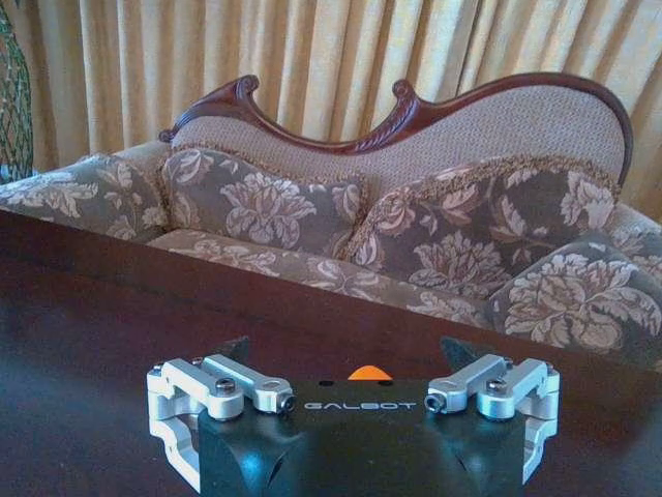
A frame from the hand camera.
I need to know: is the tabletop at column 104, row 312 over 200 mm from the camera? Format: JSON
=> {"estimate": true}
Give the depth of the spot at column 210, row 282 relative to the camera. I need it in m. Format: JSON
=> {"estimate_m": 0.388}
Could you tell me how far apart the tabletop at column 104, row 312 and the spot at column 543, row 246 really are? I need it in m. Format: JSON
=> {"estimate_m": 1.198}
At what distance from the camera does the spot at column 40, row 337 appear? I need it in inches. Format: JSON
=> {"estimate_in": 11.4}
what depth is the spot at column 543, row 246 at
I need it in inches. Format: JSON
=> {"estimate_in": 47.1}
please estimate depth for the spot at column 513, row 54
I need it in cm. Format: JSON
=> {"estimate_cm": 180.8}
